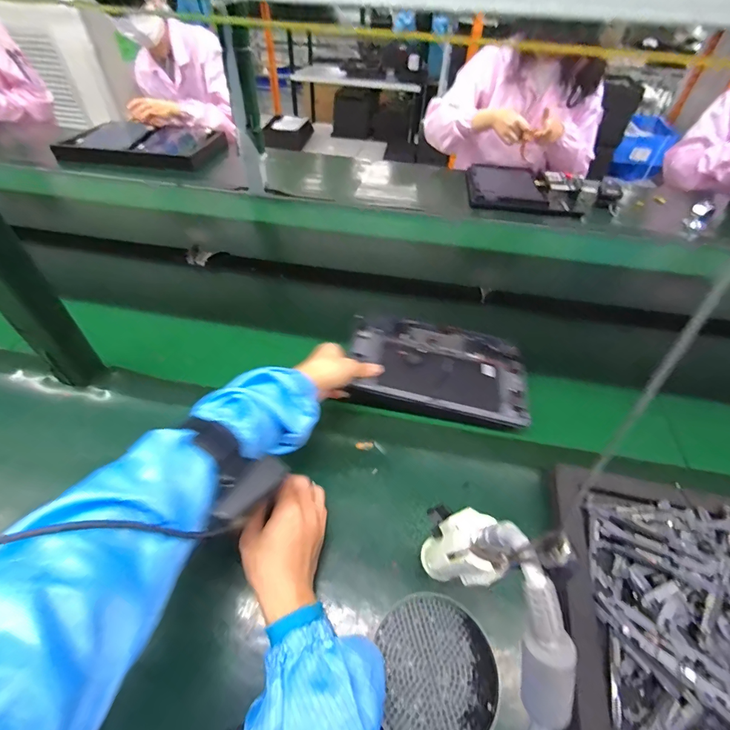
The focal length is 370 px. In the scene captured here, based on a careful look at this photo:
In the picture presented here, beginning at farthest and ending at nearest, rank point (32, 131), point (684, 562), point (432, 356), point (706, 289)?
point (32, 131)
point (706, 289)
point (432, 356)
point (684, 562)

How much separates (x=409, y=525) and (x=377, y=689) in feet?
0.522

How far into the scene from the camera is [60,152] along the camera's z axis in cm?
110.1

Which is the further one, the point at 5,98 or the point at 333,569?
the point at 5,98

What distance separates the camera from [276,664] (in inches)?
11.38

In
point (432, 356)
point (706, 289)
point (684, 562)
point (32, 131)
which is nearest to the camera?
point (684, 562)

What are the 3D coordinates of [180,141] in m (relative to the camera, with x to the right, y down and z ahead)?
(-0.633, -0.765, 1.268)

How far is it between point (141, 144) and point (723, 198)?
5.860 ft

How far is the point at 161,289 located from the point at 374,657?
79.4 centimetres

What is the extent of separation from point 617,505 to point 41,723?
49.9 cm

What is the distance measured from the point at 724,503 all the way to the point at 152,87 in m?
1.944

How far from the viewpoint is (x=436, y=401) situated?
1.640ft

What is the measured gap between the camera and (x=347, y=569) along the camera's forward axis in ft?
1.288

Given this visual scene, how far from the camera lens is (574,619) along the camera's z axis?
34.9 cm

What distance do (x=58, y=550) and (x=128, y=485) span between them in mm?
54

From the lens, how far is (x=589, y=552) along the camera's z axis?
1.295ft

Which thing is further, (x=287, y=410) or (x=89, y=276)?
(x=89, y=276)

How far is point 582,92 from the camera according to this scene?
110.7 cm

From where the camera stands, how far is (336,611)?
0.366 metres

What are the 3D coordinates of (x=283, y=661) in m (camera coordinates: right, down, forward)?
(-0.063, 0.231, 0.289)

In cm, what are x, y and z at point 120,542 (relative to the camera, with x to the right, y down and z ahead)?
(-17.3, 12.5, 26.2)

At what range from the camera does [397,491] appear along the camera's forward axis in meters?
0.455

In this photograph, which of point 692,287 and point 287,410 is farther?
point 692,287
